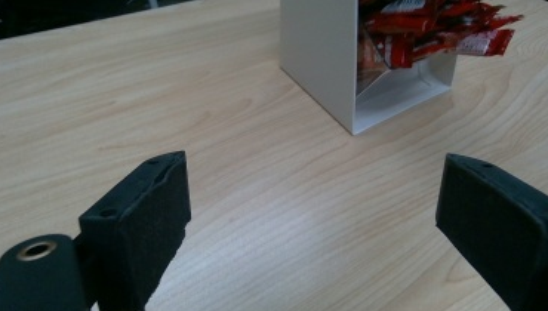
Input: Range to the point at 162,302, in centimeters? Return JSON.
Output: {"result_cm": 19.5}
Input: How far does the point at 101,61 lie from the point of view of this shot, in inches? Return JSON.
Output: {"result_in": 14.1}
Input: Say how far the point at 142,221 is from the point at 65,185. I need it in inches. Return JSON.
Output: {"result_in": 8.7}
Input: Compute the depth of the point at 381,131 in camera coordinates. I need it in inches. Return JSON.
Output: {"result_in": 11.5}
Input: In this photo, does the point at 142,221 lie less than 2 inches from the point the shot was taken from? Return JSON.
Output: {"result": false}
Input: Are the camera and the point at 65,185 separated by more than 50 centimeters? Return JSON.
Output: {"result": false}
